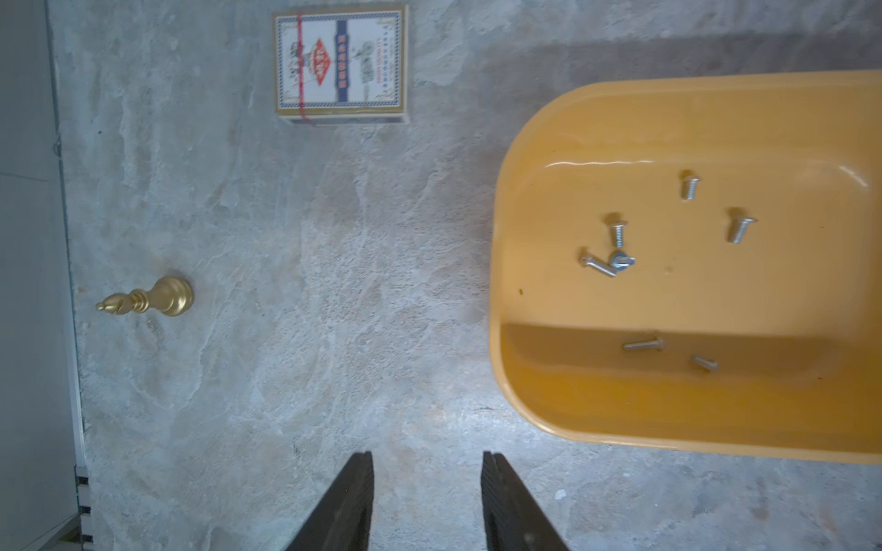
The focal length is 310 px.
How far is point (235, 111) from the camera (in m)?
0.22
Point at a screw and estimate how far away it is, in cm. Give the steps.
Pixel: (657, 343)
Opposite edges: (623, 344), (663, 343)
Size in pixels = √((663 − 623)² + (344 − 343)²) = 40 px
Real size ≈ 2.6 cm
Depth = focal length × real size / size in pixels = 310 × 2.6 / 40 = 20.1 cm
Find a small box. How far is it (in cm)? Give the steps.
Pixel: (341, 48)
Opposite edges: (276, 64), (406, 63)
Size in pixels = √((406 − 276)² + (64 − 63)²) = 130 px
Real size ≈ 8.5 cm
Depth = focal length × real size / size in pixels = 310 × 8.5 / 130 = 20.3 cm
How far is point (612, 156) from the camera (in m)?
0.19
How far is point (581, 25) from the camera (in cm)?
19.3
